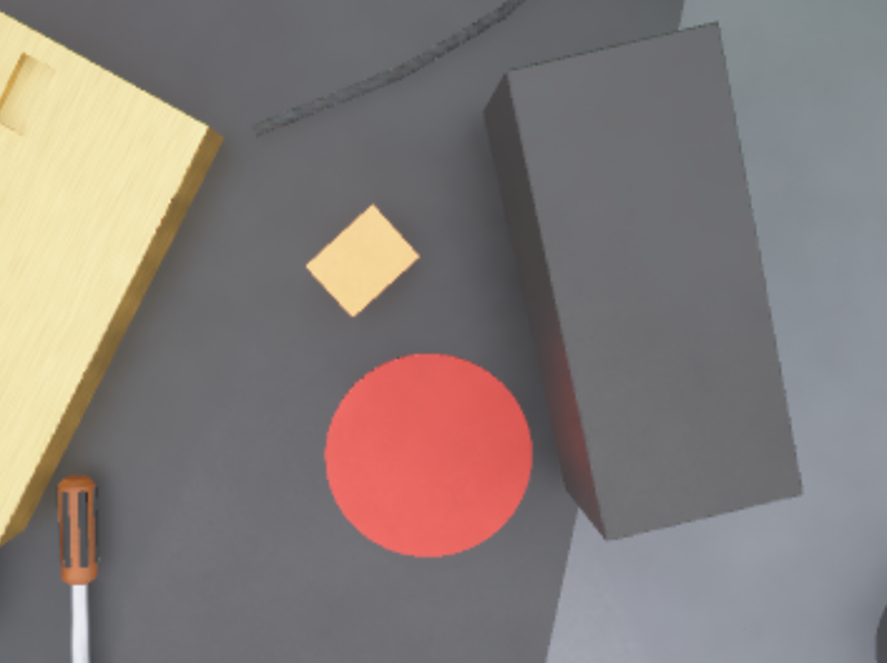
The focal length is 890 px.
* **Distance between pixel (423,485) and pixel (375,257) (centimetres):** 12
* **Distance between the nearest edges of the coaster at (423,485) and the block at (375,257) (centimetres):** 3
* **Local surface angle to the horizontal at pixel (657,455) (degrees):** 0
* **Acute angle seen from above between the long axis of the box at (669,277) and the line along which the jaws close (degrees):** 78
